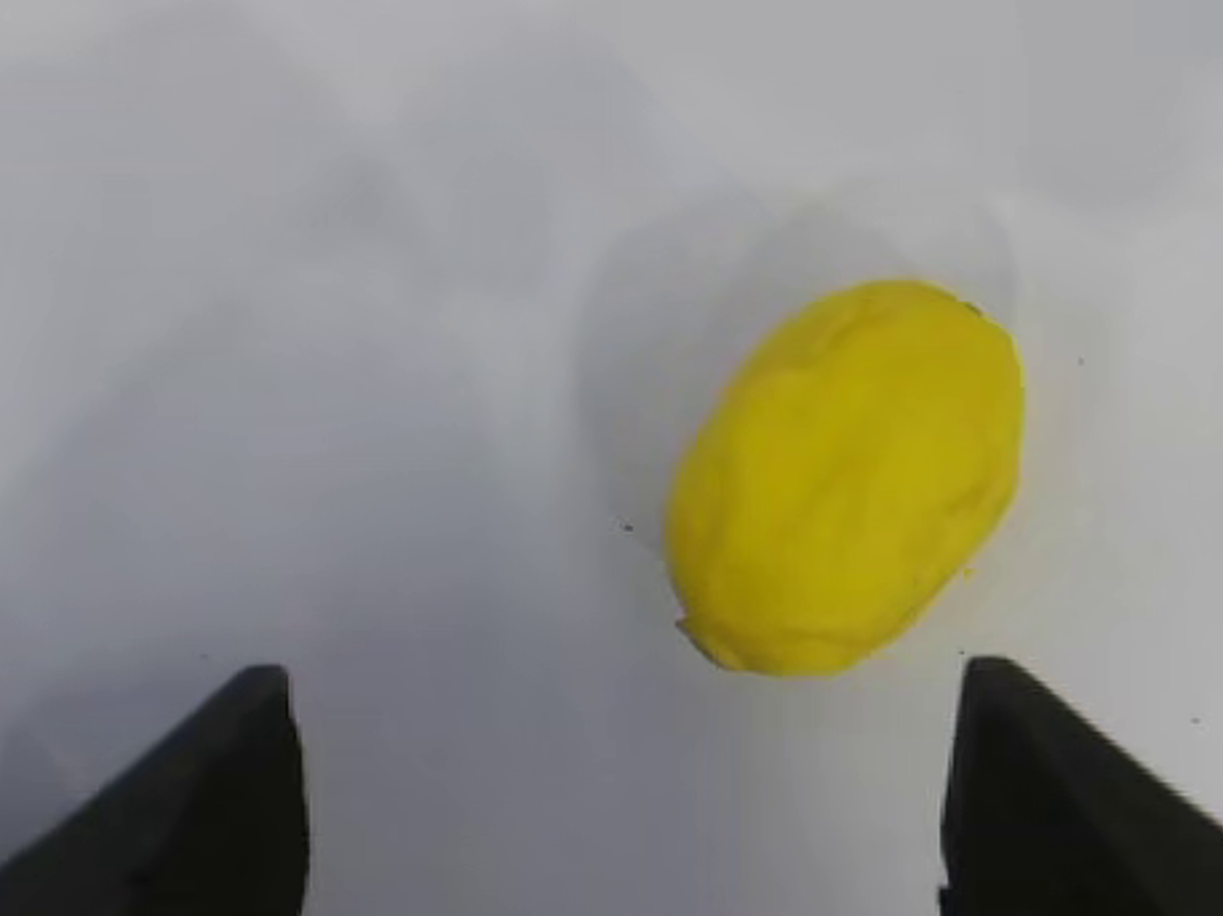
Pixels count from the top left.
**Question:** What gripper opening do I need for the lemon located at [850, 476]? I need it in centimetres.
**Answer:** about 4.7 cm

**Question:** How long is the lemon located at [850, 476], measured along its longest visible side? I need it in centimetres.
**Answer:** about 6.9 cm

